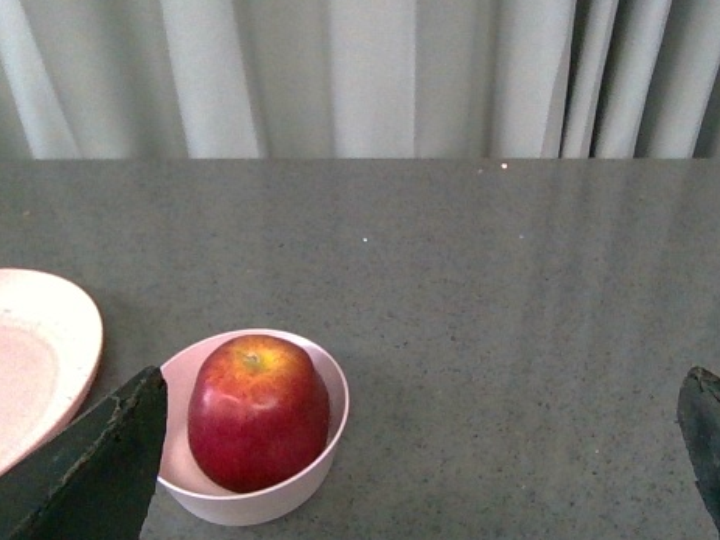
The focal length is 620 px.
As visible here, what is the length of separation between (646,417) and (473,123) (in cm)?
40.4

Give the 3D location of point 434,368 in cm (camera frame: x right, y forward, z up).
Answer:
(5.3, 43.9, -6.9)

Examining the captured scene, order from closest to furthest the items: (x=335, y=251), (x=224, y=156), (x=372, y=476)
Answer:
(x=372, y=476)
(x=335, y=251)
(x=224, y=156)

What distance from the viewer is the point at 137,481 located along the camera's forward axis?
0.298 feet

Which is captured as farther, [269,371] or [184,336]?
[184,336]

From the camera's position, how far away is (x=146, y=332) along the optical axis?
0.48 m

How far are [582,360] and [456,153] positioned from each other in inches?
13.51

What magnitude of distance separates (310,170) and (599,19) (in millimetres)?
342

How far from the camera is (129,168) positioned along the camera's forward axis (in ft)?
2.35

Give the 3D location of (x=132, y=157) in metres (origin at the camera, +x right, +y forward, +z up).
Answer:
(-0.273, 0.744, 0.135)

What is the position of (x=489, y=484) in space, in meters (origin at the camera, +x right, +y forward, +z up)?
(0.075, 0.363, -0.125)

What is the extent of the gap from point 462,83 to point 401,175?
120mm

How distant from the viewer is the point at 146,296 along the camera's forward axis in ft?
1.69

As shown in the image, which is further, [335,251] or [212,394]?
[335,251]

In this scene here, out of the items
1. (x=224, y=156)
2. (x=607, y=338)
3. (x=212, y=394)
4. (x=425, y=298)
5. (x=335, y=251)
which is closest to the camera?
(x=212, y=394)

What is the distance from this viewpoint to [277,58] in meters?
0.68

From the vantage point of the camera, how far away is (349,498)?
1.172ft

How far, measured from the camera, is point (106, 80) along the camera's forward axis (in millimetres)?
691

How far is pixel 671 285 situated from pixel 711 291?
3.2 centimetres

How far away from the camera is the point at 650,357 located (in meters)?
0.44

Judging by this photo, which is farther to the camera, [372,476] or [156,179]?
[156,179]

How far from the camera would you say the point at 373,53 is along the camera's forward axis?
2.122 ft

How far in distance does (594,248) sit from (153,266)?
15.69 inches
